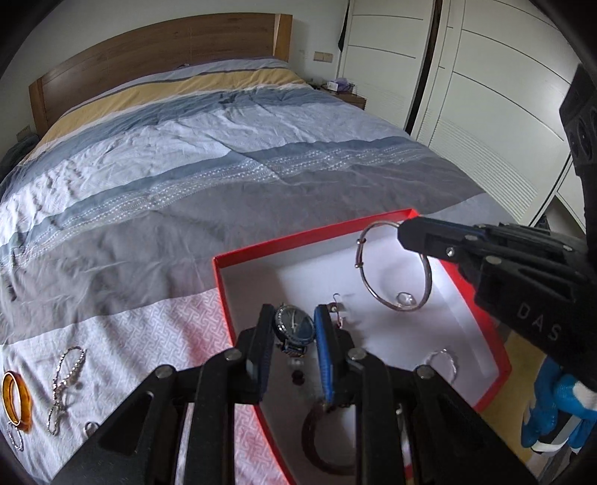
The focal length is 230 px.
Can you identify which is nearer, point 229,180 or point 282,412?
point 282,412

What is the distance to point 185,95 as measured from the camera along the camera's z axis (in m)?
0.72

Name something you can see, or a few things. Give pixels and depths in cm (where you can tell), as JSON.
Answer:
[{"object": "dark brown bangle", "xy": [317, 440]}, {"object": "thin silver bangle", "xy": [394, 267]}, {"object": "striped bedspread", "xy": [224, 157], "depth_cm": 35.3}, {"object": "red box", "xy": [299, 241], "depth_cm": 19.0}, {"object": "small ring", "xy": [406, 299]}, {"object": "silver hoop", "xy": [442, 364]}]

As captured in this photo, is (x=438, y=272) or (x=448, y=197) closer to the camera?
(x=438, y=272)

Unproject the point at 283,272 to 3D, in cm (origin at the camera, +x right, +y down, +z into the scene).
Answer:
(-1.1, 1.9, 20.4)

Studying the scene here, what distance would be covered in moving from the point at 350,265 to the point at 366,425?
0.18 meters

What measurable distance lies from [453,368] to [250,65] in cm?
141.1

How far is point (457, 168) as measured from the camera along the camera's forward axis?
45.4 centimetres

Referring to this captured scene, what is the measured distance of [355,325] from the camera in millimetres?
181

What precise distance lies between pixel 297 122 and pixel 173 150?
302mm

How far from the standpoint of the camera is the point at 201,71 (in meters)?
0.83

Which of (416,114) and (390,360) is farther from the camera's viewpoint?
(416,114)

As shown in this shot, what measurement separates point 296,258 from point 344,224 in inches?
2.07

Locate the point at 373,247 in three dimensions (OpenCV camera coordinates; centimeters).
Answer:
(8.2, -0.3, 23.0)

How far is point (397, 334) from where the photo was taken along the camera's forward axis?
0.18 meters

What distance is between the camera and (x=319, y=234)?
19.5 cm

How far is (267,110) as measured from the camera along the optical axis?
567 mm

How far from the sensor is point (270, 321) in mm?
102
